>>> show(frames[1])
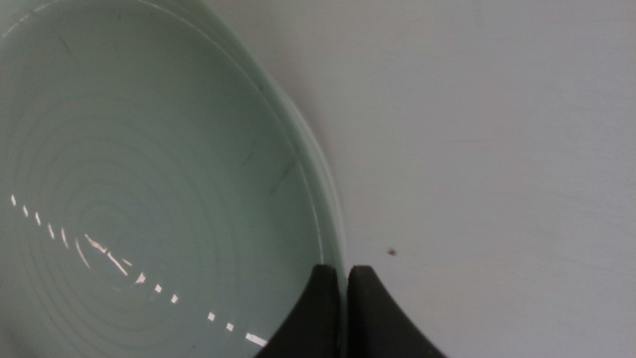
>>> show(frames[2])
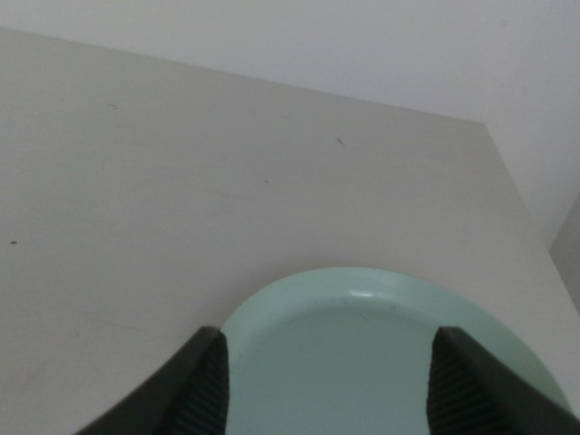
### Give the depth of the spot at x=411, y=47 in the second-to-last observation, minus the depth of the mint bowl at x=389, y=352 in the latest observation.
-129 millimetres

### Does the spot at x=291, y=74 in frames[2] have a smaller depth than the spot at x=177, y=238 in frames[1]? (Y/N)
N

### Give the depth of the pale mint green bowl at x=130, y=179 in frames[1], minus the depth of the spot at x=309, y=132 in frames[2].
-381 millimetres

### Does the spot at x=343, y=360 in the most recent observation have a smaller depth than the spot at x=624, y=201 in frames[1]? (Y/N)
N

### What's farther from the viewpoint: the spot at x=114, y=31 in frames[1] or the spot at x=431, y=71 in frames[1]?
The spot at x=431, y=71 in frames[1]

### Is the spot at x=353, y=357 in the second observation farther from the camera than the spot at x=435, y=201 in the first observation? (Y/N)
Y

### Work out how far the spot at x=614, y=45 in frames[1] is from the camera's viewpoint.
157 millimetres

